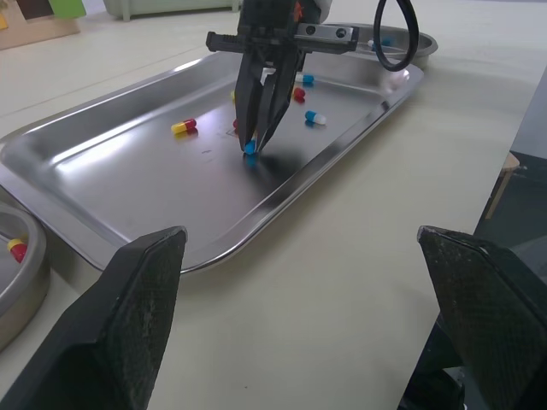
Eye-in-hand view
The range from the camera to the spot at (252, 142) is 23.8 centimeters.
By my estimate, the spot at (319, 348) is 13.0 centimeters from the camera.
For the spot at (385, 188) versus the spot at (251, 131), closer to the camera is the spot at (385, 188).
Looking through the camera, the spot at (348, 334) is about 13.4 centimeters away.
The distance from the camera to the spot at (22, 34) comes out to 54.1 centimeters.
